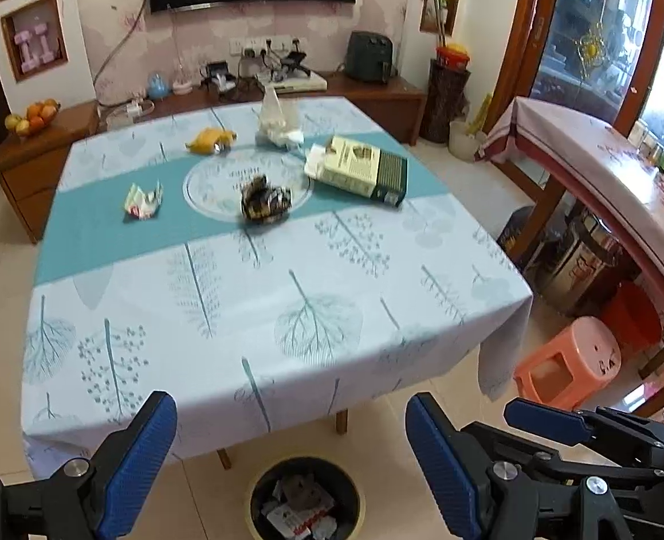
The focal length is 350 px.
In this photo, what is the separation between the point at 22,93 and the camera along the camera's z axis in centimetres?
101.9

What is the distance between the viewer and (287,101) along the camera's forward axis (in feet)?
1.969

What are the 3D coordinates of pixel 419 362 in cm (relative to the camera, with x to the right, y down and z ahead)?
(11.1, 11.3, 42.5)

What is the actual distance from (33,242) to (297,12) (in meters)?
1.811

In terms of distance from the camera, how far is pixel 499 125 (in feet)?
3.457

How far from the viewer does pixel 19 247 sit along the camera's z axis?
122.1 cm

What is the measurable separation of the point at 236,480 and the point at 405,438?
491mm

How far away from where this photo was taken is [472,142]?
2.026 meters

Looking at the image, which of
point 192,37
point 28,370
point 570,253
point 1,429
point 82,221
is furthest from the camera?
point 192,37

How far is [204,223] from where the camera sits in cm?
45.5

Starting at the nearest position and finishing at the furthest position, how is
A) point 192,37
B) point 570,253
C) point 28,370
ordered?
point 28,370, point 570,253, point 192,37

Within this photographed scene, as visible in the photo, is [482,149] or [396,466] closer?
[396,466]

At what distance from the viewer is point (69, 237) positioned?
413 mm

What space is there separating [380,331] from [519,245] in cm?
112.3

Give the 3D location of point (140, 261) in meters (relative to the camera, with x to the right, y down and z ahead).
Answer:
(-0.240, -0.015, 0.399)

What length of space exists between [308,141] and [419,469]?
879 millimetres

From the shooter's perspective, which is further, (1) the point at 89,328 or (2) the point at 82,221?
(2) the point at 82,221

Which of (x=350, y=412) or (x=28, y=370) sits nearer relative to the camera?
(x=28, y=370)

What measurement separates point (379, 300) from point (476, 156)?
3.370 feet

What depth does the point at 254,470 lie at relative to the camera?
2.651 feet

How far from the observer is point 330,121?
719 millimetres

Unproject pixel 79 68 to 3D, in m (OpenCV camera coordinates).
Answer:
(-1.130, -1.004, 1.142)

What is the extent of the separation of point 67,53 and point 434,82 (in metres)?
2.011
